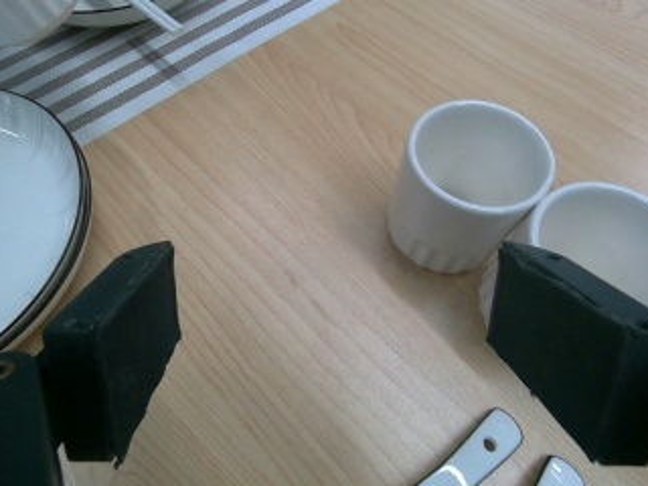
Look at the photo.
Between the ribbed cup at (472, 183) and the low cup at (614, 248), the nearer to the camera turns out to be the low cup.
